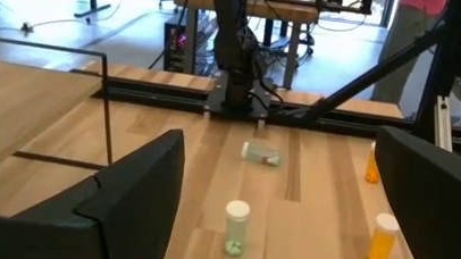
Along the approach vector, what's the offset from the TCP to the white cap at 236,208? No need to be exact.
24 centimeters along the approach axis.
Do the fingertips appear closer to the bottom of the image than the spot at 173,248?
No.
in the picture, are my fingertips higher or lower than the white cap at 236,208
In the picture, the fingertips appear higher than the white cap at 236,208.
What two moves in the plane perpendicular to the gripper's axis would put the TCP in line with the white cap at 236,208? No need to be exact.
Go 2 centimeters left and 22 centimeters down.
